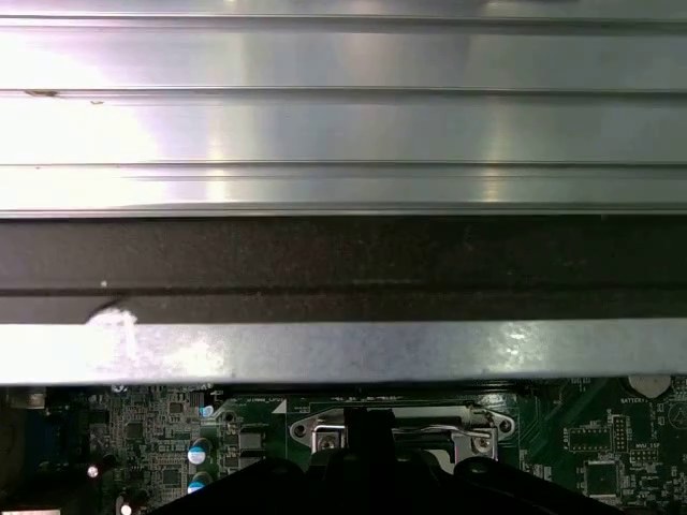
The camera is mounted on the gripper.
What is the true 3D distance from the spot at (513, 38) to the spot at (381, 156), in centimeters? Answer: Approximately 9.6 cm.
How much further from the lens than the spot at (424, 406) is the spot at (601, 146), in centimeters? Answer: My estimate is 3.1 cm.
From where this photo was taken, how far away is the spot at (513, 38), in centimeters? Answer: Close to 22.6 cm.
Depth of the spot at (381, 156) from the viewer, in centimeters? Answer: Maybe 22.4 cm.
